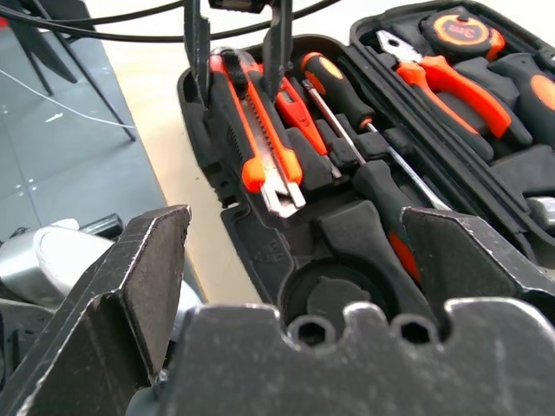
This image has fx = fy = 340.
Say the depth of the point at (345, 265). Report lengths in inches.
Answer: Approx. 7.4 in
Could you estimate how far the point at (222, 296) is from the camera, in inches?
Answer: Approx. 7.6 in
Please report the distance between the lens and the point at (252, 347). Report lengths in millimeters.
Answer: Approx. 46 mm
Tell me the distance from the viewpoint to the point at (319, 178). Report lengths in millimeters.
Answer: Approx. 217 mm
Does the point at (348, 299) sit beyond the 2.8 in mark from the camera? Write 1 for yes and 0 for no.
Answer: 1
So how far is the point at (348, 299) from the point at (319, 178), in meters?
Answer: Approx. 0.077 m
